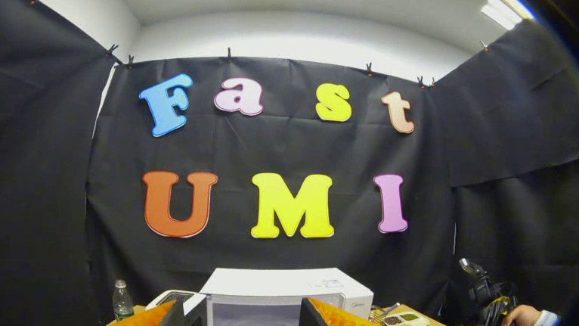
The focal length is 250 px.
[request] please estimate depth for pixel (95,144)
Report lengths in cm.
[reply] Looks like 78cm.
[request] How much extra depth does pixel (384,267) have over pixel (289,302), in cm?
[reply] My estimate is 47cm.
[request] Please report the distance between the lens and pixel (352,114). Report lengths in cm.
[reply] 114cm from the camera.
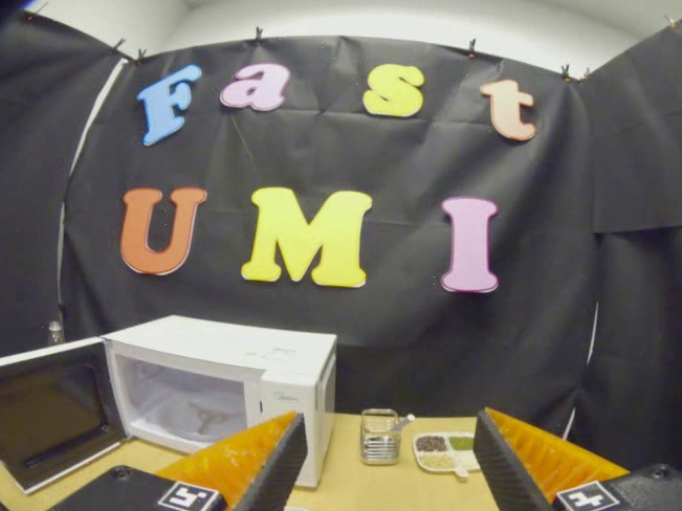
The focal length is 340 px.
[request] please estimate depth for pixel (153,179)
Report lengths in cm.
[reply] Looks like 97cm.
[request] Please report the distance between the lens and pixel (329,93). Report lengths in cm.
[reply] 97cm from the camera.
